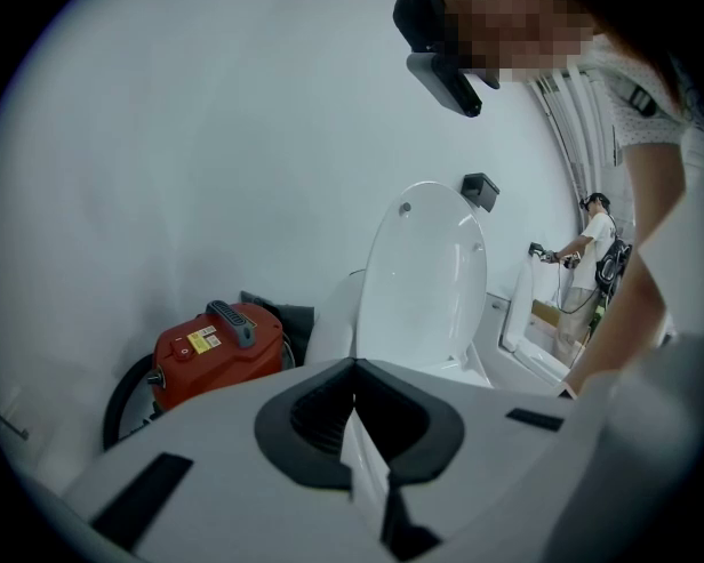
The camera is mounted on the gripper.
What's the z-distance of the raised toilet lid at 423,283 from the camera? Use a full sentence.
From the viewpoint of this photo, the raised toilet lid at 423,283 is 32.8 centimeters away.
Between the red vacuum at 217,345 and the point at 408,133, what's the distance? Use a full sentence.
The estimated distance from the point at 408,133 to the red vacuum at 217,345 is 87.0 centimeters.
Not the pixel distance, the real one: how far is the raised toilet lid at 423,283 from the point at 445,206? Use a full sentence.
In the real scene, the raised toilet lid at 423,283 and the point at 445,206 are separated by 17.1 centimeters, point to point.
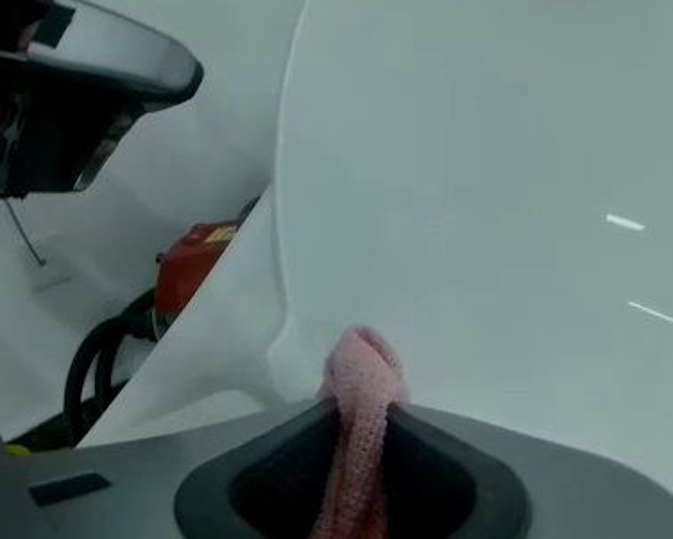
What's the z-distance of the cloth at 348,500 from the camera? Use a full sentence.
From the viewpoint of this photo, the cloth at 348,500 is 8.6 centimeters away.
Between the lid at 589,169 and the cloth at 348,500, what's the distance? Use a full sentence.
The estimated distance from the cloth at 348,500 to the lid at 589,169 is 14.8 centimeters.
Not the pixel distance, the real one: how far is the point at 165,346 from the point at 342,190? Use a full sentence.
In the real scene, the point at 165,346 and the point at 342,190 are separated by 12.6 centimeters, point to point.
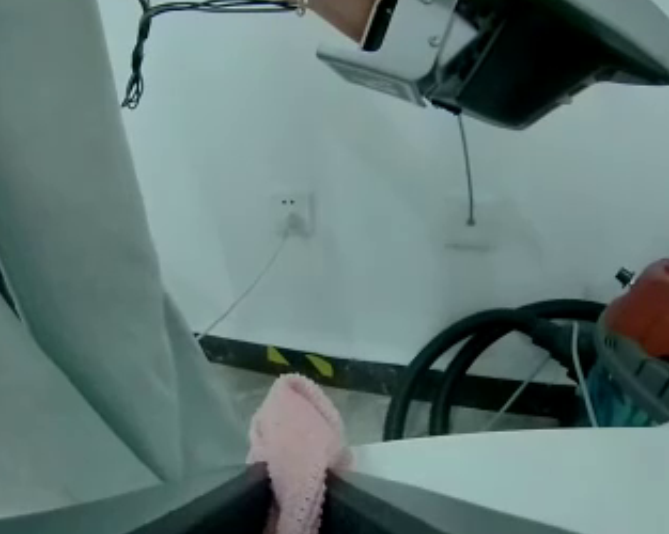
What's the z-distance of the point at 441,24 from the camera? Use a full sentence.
From the viewpoint of this photo, the point at 441,24 is 14.0 centimeters away.
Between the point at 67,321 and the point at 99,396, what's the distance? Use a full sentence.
The estimated distance from the point at 99,396 to the point at 67,321 is 8.4 centimeters.
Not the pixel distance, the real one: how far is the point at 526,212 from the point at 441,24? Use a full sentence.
In the real scene, the point at 526,212 and the point at 441,24 are separated by 48.6 centimeters, point to point.
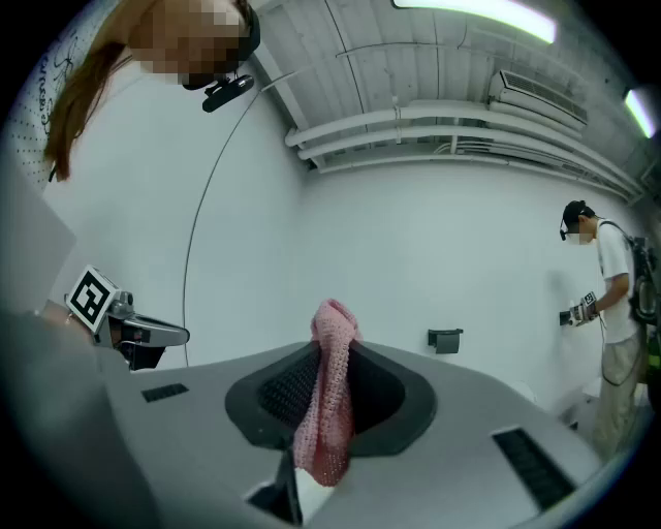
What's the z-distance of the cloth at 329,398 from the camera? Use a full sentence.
From the viewpoint of this photo, the cloth at 329,398 is 8.4 centimeters away.
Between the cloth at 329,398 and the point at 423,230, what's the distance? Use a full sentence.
The estimated distance from the point at 423,230 to the cloth at 329,398 is 120.6 centimeters.
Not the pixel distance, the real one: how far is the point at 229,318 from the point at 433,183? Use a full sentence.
In the real scene, the point at 229,318 and the point at 433,183 are separated by 179.8 centimeters, point to point.
